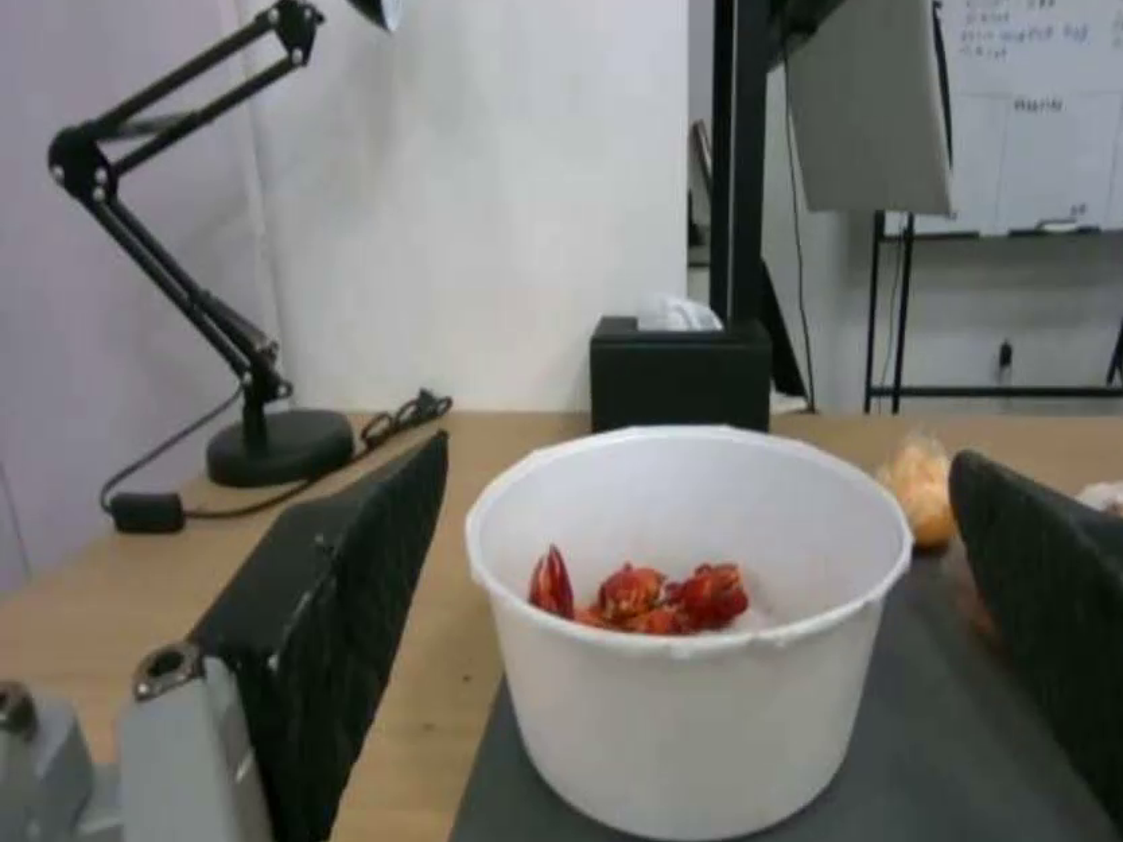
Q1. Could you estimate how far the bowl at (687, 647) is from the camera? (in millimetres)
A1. 247mm

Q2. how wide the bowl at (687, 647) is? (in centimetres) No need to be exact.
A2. 19cm

